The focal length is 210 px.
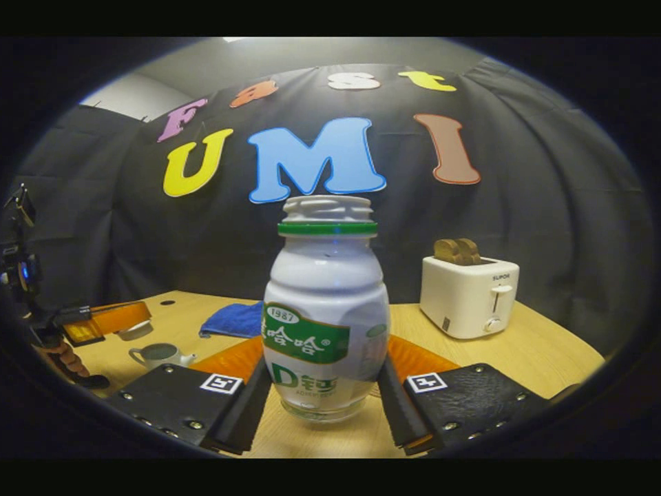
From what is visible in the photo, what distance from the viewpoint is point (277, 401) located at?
0.591 ft

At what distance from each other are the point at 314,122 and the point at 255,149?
0.643 ft

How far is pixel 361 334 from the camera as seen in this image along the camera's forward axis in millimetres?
78

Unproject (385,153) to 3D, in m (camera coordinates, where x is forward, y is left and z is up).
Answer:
(0.488, -0.154, 0.291)

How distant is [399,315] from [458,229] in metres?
0.308

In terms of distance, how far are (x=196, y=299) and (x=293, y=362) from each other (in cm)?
68.4

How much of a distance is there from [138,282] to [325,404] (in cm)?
91.7

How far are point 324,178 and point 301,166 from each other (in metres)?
0.077

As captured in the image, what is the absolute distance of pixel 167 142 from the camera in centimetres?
53.3

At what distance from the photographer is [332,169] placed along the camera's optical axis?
0.510 m

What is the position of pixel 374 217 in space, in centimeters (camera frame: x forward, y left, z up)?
(51.6, -11.3, 8.9)

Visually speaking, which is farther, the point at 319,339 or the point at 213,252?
the point at 213,252

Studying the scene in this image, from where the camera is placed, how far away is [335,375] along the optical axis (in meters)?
0.078

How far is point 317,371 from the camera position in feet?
0.251

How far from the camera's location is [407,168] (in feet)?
1.592

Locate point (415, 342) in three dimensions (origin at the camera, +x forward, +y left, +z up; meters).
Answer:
(0.321, -0.163, -0.190)

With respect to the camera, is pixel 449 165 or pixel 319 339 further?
pixel 449 165

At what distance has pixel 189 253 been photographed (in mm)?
614

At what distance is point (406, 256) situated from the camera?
519mm

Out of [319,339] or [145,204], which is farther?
[145,204]

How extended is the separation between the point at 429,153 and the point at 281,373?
62.0cm
